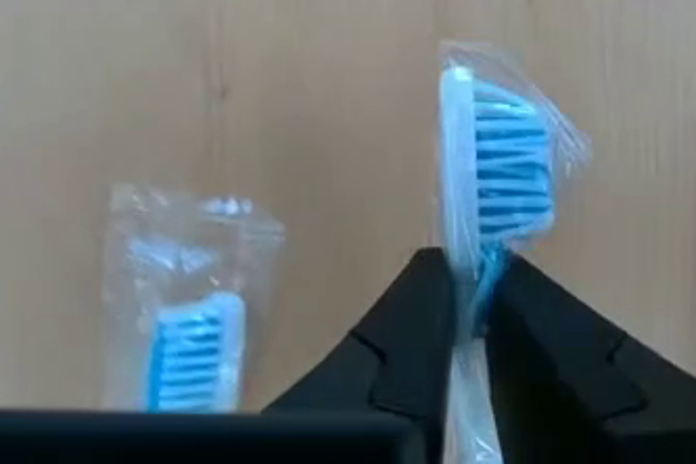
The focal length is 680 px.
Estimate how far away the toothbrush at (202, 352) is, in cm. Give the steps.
Real span: about 1.7 cm
Opposite edges: (151, 352), (243, 352)
Apparent span = 243 - 151 = 92 px
Depth = focal length * real span / apparent span = 680 * 1.7 / 92 = 12.6 cm
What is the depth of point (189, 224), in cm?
13.0
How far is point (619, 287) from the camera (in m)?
0.130
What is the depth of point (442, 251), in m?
0.104
